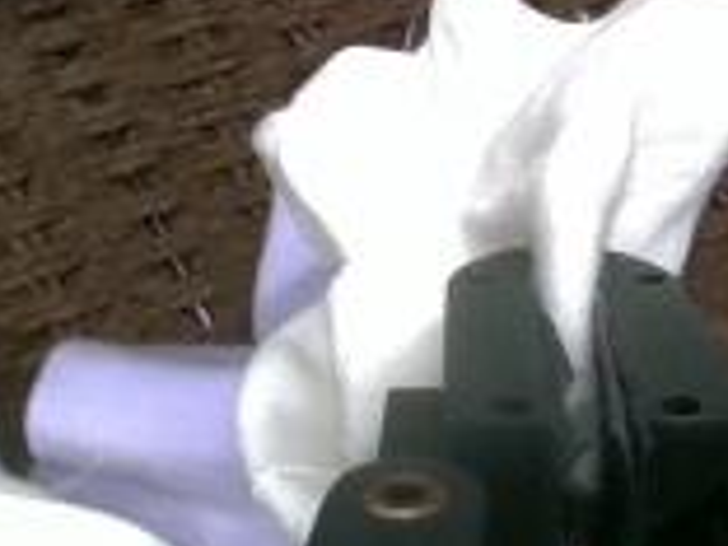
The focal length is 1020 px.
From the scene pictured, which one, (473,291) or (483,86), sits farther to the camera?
(483,86)

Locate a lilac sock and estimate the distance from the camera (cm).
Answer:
(147, 450), 19.3 cm

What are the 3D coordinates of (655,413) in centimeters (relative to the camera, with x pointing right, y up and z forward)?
(2.3, -1.1, 7.7)

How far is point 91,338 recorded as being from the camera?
20.5cm

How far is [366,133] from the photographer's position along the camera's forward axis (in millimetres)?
149

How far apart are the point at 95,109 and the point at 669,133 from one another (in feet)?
0.508

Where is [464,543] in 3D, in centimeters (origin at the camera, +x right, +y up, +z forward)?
(0.7, -1.8, 6.7)

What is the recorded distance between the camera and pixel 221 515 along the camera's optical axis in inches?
7.98

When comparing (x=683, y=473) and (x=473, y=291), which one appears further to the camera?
(x=473, y=291)

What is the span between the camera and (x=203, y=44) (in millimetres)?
242

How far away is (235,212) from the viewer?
9.24 inches

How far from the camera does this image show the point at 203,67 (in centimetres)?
24.1

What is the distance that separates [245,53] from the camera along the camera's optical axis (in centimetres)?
24.3

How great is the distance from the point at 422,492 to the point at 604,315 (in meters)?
0.031

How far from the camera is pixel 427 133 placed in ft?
0.485

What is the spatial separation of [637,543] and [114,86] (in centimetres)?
18.9

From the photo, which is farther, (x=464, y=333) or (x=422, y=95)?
(x=422, y=95)

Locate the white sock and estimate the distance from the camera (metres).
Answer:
[515,151], 0.126 metres
